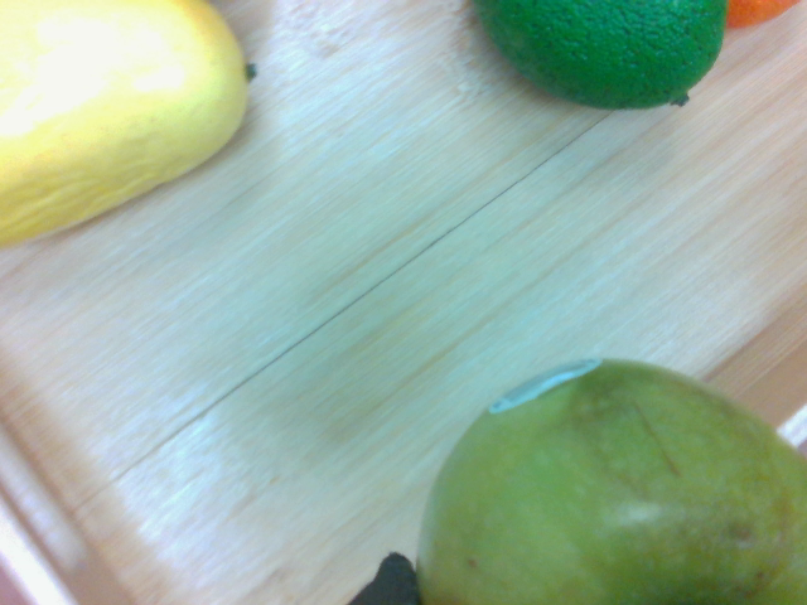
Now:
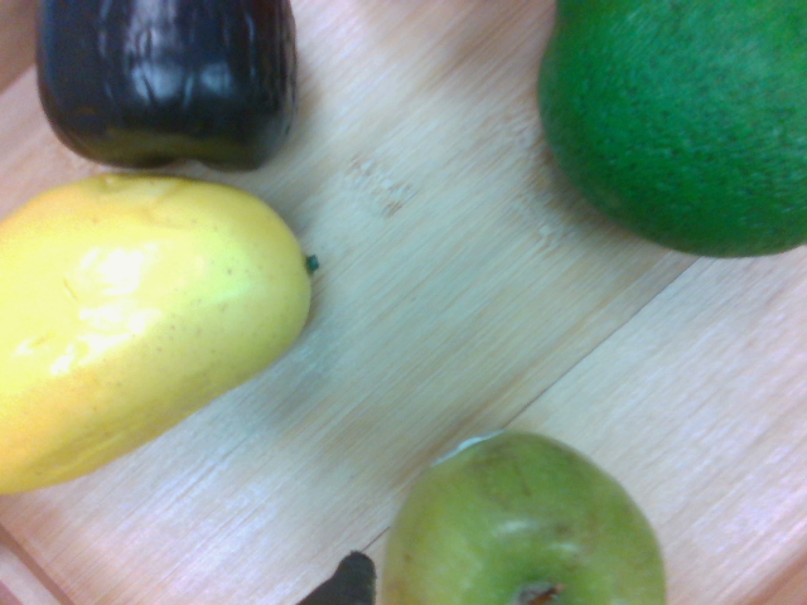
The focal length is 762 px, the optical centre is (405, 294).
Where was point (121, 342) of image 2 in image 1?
[69, 94]
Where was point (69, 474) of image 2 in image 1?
[8, 226]
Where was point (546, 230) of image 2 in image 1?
[464, 86]
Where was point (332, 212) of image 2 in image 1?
[272, 46]
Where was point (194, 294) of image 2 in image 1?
[140, 62]
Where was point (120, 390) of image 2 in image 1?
[64, 141]
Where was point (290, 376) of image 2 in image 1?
[221, 192]
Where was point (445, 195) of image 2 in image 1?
[377, 45]
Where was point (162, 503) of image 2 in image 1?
[89, 296]
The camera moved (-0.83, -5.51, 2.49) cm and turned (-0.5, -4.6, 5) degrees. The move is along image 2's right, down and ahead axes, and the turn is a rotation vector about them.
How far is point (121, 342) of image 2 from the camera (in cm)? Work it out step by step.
Match in image 1: (69, 94)
Lens distortion: small
Without the rotation = (69, 94) rotated by (0.5, 4.6, -5) degrees = (123, 120)
Shift in y = 120 - 342 = -222 px
Pixels from centre = 120 - 294 = -174 px
Depth = (focal length * move down - pixels from centre * move ahead) / shift = (762 * (-5.51) - (-174) * 2.49) / (-222) = (-4198.62 - (-433.26)) / (-222) = -3765.36 / (-222) = 17.0 cm
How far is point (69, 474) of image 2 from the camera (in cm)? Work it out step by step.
Match in image 1: (8, 226)
Lens distortion: small
Without the rotation = (8, 226) rotated by (0.5, 4.6, -5) degrees = (78, 253)
Shift in y = 253 - 474 = -221 px
Pixels from centre = 253 - 294 = -41 px
Depth = (focal length * move down - pixels from centre * move ahead) / shift = (762 * (-5.51) - (-41) * 2.49) / (-221) = (-4198.62 - (-102.09)) / (-221) = -4096.53 / (-221) = 18.5 cm
